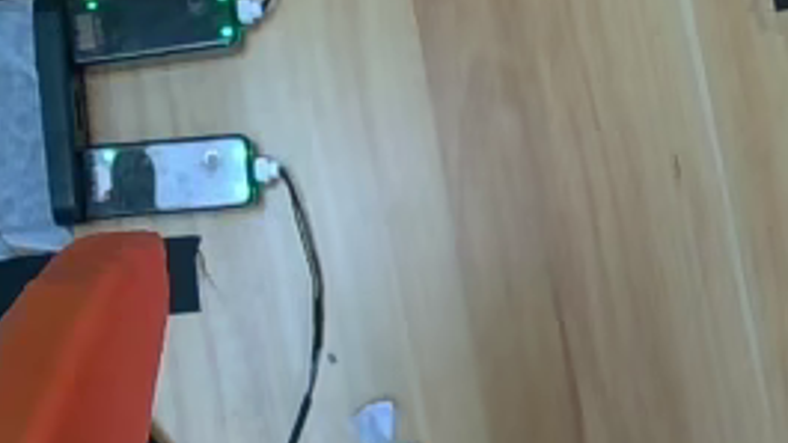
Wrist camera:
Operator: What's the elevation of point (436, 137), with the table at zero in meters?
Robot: 0.000 m
